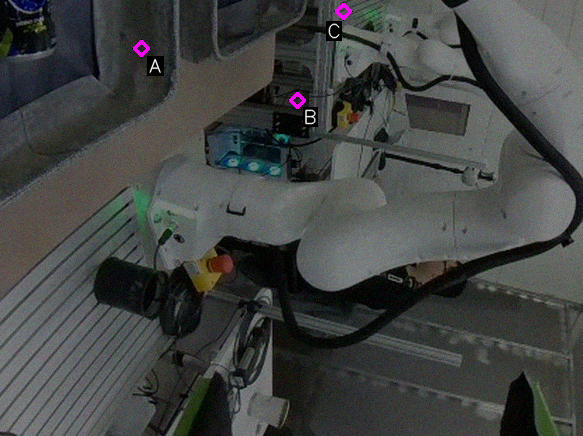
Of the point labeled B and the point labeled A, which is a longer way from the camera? point labeled B
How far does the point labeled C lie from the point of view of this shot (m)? 1.87
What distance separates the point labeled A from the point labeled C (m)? 1.56
